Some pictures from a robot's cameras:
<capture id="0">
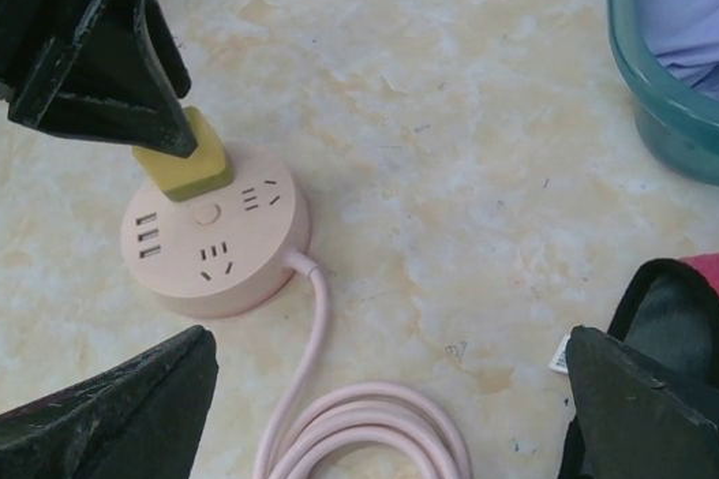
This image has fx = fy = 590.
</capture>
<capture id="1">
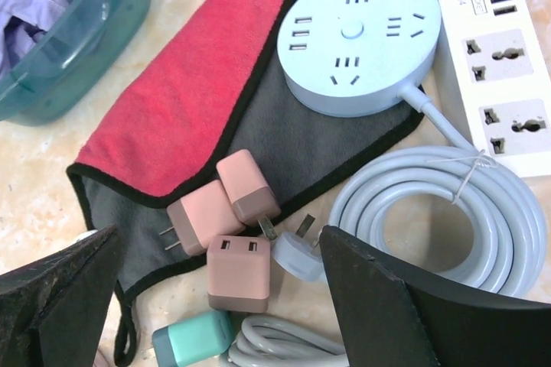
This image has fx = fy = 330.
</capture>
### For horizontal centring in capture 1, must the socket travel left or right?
left

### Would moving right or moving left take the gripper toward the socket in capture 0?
left

